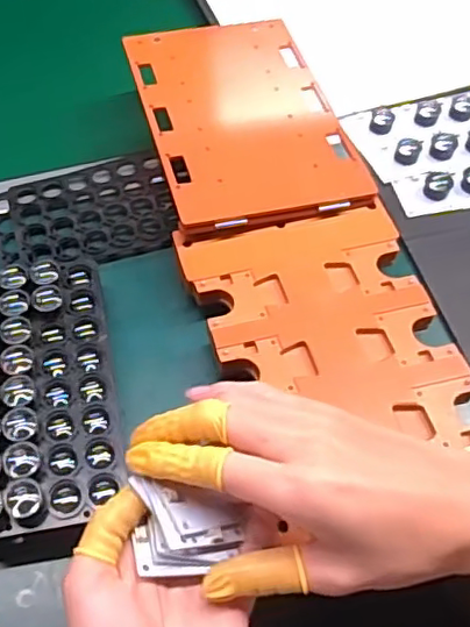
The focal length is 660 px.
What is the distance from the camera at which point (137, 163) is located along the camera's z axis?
0.589 meters

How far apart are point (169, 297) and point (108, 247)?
6.6 centimetres

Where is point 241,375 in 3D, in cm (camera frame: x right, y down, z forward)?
(0.3, 4.2, 46.2)

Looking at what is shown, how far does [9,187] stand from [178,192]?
0.537 ft

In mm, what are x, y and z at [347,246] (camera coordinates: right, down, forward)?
(84, -52, 521)

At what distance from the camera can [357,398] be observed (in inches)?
17.94

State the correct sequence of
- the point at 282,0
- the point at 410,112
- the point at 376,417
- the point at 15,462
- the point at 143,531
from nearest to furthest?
the point at 143,531 < the point at 15,462 < the point at 376,417 < the point at 410,112 < the point at 282,0

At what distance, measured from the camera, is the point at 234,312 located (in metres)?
0.484

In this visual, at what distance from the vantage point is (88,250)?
1.761ft

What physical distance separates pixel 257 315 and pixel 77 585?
0.785 ft

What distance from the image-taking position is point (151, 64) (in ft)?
1.919

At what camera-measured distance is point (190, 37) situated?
0.608 m

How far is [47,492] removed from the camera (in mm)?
396

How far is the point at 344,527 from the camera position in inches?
11.62

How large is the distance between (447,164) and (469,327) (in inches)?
6.67

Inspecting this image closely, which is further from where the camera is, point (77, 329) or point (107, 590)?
point (77, 329)

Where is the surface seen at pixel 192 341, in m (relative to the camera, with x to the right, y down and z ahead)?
(-0.035, 0.022, 0.524)

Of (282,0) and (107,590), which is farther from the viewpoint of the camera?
(282,0)

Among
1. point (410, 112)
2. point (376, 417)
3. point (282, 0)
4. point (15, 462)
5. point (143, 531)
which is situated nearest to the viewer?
point (143, 531)

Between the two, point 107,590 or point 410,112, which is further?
point 410,112

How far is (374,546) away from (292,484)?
0.149 feet

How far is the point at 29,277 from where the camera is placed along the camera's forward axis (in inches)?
18.42

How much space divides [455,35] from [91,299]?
51.4 centimetres
